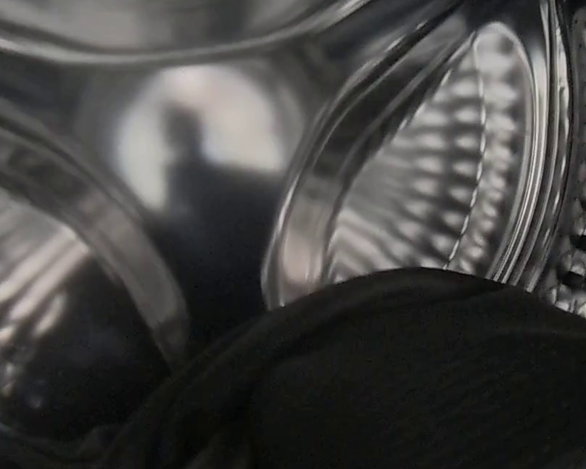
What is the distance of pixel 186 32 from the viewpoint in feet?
0.48

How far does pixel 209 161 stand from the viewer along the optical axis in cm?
16.2

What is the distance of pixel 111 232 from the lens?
6.45 inches

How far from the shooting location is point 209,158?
0.16m

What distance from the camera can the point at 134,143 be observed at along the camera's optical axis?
155mm

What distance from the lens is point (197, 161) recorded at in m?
0.16

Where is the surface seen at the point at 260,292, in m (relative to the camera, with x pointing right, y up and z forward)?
(-0.015, -0.027, 0.176)

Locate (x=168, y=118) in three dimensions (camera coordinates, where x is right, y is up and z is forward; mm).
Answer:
(-54, 50, 154)

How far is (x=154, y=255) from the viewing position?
0.552 ft

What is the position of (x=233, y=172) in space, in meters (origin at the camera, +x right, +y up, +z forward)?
(-0.026, 0.028, 0.165)

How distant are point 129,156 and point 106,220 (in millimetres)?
31

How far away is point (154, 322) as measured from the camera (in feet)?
0.57

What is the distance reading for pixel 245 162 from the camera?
166mm
